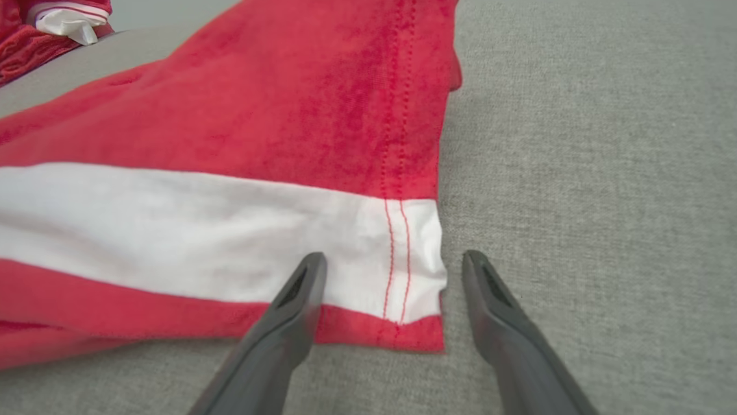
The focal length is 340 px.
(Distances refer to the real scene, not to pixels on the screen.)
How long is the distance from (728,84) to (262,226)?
193 millimetres

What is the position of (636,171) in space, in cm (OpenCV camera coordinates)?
(8.9, -1.2, 10.6)

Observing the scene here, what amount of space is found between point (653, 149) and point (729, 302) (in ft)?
0.190

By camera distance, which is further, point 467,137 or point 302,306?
point 467,137

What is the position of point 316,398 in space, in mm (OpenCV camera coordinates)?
(-12, 46, 83)

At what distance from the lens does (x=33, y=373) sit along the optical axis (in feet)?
0.352

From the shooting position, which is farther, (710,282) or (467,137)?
(467,137)

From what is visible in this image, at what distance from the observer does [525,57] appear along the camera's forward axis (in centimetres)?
16.5

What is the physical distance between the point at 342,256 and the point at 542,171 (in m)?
0.073

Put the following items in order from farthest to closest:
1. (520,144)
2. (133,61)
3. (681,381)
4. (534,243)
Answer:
(133,61), (520,144), (534,243), (681,381)

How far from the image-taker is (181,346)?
10.5cm

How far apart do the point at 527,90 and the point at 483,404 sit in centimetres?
12.8

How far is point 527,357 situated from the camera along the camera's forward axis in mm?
65

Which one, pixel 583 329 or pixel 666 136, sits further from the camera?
pixel 666 136

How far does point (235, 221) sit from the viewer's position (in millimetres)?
108

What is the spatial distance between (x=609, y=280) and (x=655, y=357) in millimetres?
20

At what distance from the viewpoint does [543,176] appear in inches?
4.37

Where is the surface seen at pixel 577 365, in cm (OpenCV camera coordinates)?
(4.8, 3.6, 7.4)

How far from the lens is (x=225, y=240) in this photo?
0.107 metres

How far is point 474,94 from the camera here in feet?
0.491

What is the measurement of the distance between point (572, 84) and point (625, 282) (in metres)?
0.098

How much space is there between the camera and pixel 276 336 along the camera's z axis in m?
0.073

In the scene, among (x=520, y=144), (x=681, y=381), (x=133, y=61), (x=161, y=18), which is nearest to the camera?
(x=681, y=381)
